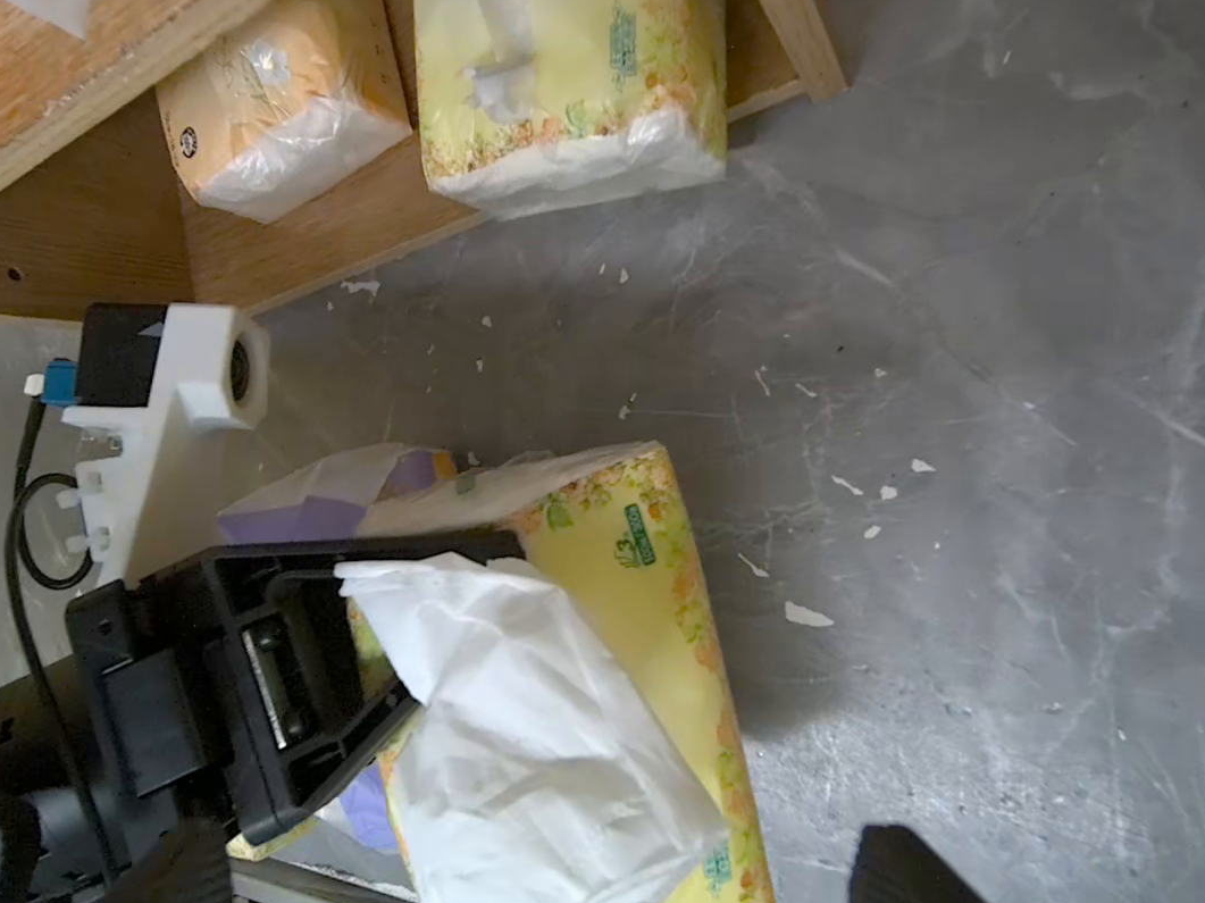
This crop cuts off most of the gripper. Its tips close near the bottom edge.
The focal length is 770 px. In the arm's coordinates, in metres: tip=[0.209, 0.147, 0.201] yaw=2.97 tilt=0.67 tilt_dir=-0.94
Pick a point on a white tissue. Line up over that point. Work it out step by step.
White tissue: at (560, 819)
Going straight down, the gripper lands at: (815, 579)
Gap right in the image ≈ -0.024 m
Gap up in the image ≈ -0.024 m
Image right, in the arm's axes = (cos(yaw), sin(yaw)) = (cos(2.97), sin(2.97)) = (-0.985, 0.171)
Image up, in the arm's axes = (-sin(yaw), cos(yaw)) = (-0.171, -0.985)
Move = gap right × image right + gap up × image up = -0.024 × (-0.985, 0.171) + (-0.024) × (-0.171, -0.985) = (0.028, 0.020) m
Target = tip + move = (0.209, 0.147) + (0.028, 0.020) = (0.237, 0.167) m
Distance to move = √(0.028² + 0.020²) = 0.034 m
Lined up to begin with (within 0.02 m)? 0.034 ≥ 0.02, so no
